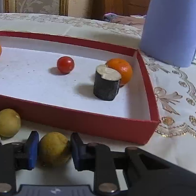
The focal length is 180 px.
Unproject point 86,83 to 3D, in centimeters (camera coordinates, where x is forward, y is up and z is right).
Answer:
(26.1, 2.1, -1.6)

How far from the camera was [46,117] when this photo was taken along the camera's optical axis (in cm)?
17.3

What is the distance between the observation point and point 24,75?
0.831 feet

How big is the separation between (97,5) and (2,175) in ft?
4.327

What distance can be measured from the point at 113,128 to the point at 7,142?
105 millimetres

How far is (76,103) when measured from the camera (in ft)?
0.729

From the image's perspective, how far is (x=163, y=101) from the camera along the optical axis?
26.3 cm

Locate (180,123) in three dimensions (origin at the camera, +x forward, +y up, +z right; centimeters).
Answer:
(22.5, -3.4, 11.3)

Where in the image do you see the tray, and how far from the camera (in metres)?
(60, 115), 0.169 metres

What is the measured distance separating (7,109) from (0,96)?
0.015 m

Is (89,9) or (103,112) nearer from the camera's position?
(103,112)

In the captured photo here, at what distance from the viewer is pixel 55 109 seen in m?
0.165

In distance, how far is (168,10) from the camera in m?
0.355

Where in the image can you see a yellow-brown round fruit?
(54, 146)

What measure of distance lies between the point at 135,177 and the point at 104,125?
10.0cm

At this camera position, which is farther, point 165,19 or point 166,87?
point 165,19

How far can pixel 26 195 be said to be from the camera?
51 mm

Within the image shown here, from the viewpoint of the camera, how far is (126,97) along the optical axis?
0.819ft

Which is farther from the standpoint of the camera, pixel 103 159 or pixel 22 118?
pixel 22 118
